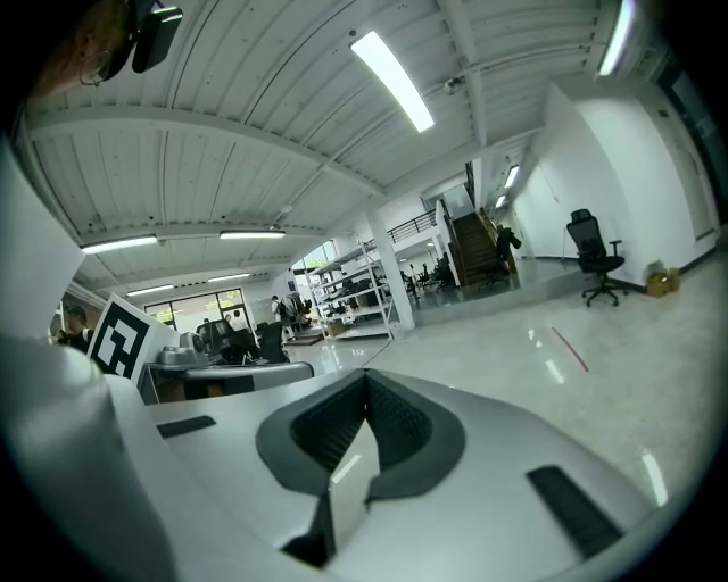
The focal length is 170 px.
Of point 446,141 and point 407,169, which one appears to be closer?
point 446,141

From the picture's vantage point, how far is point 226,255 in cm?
334.6

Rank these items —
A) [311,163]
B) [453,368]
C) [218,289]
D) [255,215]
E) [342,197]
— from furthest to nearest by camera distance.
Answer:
1. [218,289]
2. [342,197]
3. [255,215]
4. [311,163]
5. [453,368]

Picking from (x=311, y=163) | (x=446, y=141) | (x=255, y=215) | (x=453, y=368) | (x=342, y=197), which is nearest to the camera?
(x=453, y=368)

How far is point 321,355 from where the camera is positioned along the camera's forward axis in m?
3.27

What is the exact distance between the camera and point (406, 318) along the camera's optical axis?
10.760 feet

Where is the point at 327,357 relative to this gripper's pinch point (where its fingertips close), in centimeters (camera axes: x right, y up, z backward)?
(-73.5, -125.9, -293.5)

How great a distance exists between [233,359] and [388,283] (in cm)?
278.0

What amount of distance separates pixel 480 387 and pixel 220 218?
12.910ft

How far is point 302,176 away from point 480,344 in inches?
125.70

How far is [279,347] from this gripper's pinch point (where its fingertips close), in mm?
2229

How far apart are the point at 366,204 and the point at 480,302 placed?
284.9 cm

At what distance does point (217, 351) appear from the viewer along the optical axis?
3.641 ft

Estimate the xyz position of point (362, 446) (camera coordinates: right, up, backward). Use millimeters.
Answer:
(-29, -1070, -911)

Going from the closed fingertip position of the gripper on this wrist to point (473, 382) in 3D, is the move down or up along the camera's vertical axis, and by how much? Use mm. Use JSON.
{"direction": "down", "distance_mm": 730}

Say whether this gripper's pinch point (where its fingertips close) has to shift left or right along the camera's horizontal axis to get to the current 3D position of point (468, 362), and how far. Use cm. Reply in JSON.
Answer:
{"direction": "right", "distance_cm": 102.2}

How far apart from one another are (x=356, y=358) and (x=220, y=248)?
3567 mm

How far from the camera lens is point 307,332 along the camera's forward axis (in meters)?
5.17

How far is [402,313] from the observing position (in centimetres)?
330.5

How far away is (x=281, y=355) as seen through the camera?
1913 mm

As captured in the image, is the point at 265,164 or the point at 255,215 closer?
the point at 265,164

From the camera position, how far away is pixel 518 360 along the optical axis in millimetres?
1136

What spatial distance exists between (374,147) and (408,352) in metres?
2.87

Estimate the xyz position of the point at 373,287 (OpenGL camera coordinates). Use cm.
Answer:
(12.7, 1.3, -304.7)

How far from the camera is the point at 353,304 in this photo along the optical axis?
4303 millimetres

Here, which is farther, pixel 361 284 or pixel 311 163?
pixel 361 284

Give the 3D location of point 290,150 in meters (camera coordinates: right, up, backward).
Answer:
(-0.813, 1.472, -1.456)
